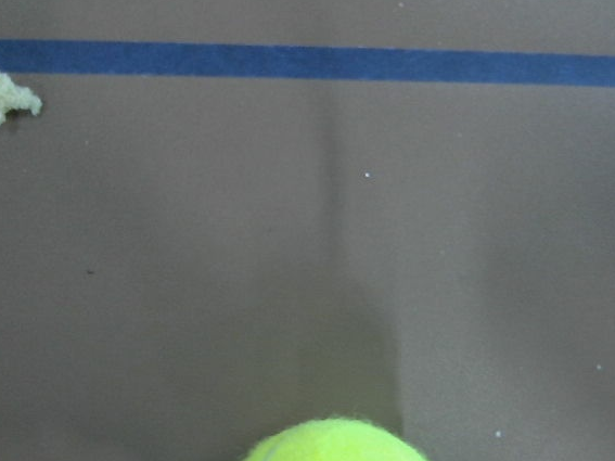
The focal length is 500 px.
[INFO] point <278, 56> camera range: 16cm
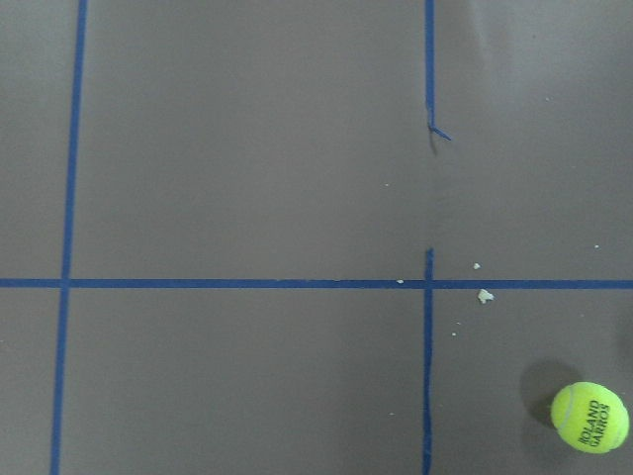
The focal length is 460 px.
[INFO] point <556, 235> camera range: 49cm
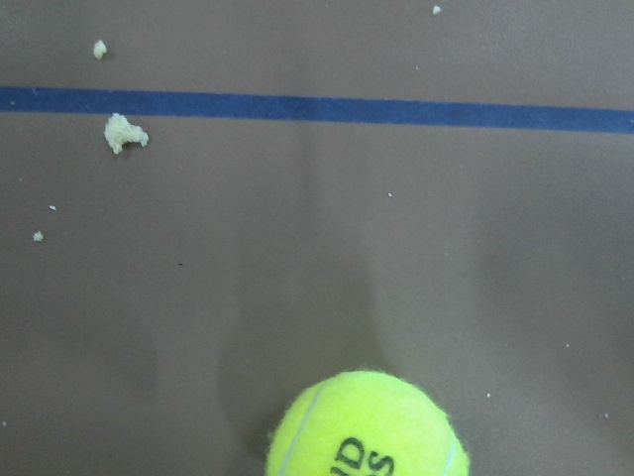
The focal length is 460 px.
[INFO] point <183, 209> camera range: 19cm
